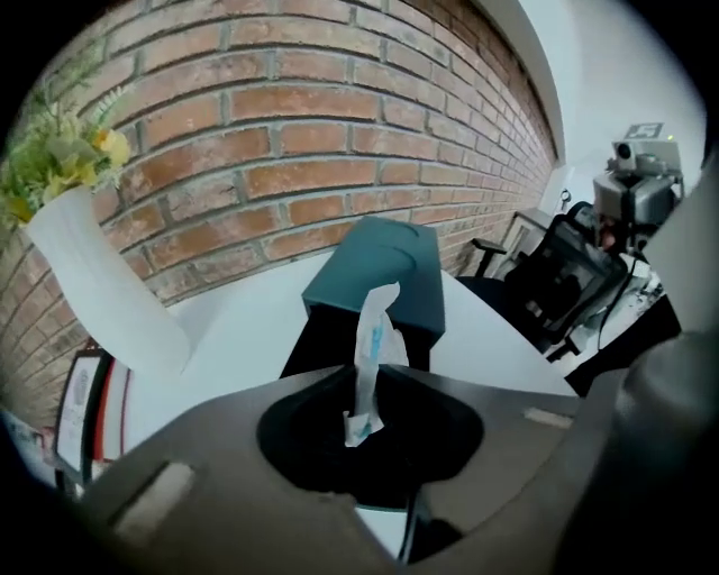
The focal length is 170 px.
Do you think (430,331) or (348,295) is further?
(348,295)

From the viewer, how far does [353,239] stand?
265mm

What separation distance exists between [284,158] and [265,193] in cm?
6.1

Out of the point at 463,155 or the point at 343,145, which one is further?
the point at 463,155

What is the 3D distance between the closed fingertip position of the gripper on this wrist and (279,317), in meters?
0.182

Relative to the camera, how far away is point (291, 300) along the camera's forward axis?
0.262 metres

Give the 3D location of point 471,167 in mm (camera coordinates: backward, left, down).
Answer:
(-428, -354, -380)

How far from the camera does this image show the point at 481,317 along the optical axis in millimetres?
250

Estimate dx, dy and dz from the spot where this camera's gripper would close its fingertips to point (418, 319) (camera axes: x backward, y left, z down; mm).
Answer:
(-51, -48, -19)

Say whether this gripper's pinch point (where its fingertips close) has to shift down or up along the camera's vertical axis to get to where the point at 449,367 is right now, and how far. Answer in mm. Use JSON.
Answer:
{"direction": "down", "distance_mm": 54}

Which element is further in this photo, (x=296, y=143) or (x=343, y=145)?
(x=343, y=145)

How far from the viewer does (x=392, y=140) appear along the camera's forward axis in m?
0.270

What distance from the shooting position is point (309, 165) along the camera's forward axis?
234 millimetres

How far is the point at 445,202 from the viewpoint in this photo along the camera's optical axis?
468 millimetres

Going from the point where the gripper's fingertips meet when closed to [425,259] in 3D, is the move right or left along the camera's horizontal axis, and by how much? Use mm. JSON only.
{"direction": "right", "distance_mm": 83}

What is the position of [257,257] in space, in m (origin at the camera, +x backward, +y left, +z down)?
(-0.282, 0.192, -0.050)

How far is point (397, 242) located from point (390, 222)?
0.075m

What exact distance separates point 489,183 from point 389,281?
0.721 metres

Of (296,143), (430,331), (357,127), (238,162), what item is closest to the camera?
(430,331)

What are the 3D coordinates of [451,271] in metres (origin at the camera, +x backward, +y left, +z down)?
(-0.824, -0.464, -0.072)

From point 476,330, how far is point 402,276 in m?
0.157

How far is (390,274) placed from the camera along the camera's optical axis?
0.207 metres

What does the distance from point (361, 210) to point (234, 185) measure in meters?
0.237

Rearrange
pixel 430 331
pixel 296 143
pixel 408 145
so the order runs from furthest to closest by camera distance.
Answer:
1. pixel 408 145
2. pixel 296 143
3. pixel 430 331

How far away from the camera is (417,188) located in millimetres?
378

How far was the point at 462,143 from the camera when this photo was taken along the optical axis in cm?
34.8

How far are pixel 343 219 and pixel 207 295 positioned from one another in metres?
0.301
